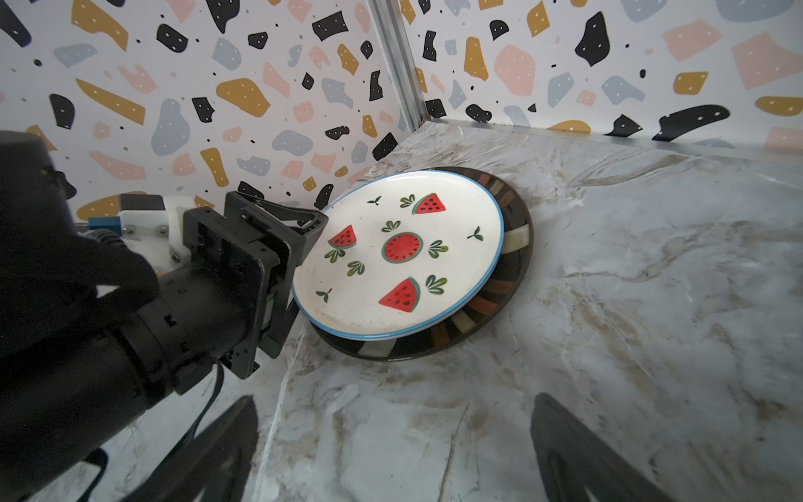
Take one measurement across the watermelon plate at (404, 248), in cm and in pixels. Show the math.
Real span ≈ 4.0 cm
Opposite edges: (383, 253), (422, 241)
Span in pixels = √((422 - 383)² + (253 - 241)²) = 41 px
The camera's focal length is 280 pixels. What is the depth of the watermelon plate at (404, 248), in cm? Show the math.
Distance = focal length × real span / span in pixels = 280 × 4.0 / 41 = 27.3 cm
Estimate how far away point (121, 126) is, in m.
0.33
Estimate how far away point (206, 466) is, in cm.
6.9
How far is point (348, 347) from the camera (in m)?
0.22
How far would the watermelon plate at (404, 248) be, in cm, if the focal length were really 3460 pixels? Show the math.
Distance = focal length × real span / span in pixels = 3460 × 4.0 / 41 = 337.6 cm
